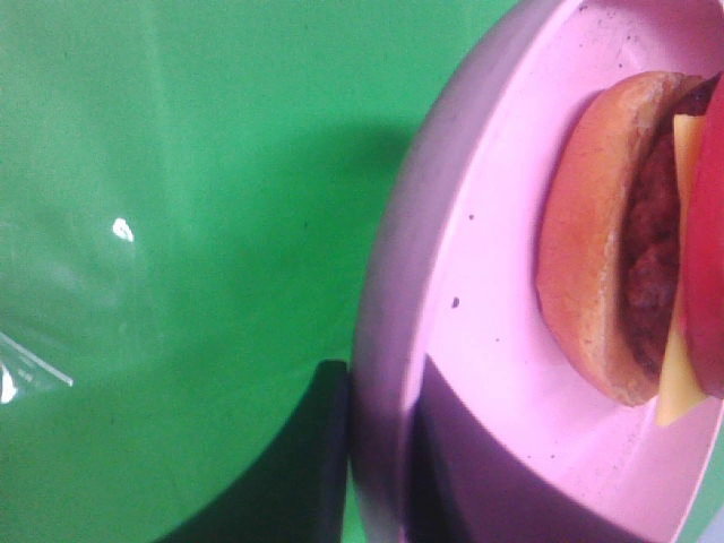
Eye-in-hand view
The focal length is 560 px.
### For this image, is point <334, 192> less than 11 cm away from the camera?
no

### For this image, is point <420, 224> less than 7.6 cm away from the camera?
no

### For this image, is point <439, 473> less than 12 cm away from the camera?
yes

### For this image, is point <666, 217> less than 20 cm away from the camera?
yes

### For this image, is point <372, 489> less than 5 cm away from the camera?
no

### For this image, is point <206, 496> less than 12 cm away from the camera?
no

